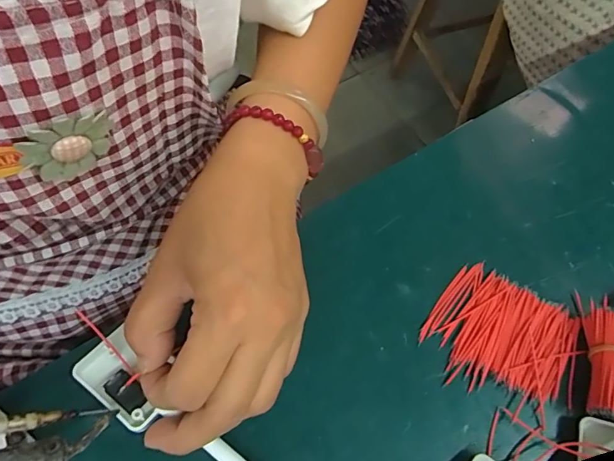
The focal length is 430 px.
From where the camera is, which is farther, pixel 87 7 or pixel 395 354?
pixel 395 354

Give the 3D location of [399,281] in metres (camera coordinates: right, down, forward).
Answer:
(0.056, 0.031, 0.257)

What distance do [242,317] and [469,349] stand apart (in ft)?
0.445

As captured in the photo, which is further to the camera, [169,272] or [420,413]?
[420,413]

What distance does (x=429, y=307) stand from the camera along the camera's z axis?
0.251 m

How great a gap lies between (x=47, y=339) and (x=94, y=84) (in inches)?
8.59

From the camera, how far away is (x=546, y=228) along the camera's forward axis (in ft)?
0.884

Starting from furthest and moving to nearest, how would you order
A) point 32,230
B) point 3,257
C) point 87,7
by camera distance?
point 3,257 > point 32,230 > point 87,7

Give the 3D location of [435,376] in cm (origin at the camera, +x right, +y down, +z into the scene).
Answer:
(7.3, 8.2, 23.6)

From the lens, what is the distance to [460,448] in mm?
221

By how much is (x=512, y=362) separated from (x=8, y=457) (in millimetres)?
234

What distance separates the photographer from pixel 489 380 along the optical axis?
232 mm

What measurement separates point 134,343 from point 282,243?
0.082m

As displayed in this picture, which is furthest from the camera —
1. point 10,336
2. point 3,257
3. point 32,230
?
point 10,336

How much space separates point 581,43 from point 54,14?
2.193 ft

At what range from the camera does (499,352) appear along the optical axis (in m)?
0.235

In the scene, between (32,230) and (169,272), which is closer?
(169,272)

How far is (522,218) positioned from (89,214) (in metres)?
0.260

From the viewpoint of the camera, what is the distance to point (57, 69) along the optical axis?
157mm

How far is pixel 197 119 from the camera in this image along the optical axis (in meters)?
0.250

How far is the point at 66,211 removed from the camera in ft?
0.733

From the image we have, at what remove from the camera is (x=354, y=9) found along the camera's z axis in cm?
30.6

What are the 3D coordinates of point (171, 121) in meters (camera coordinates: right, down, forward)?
(-0.071, -0.058, 0.234)
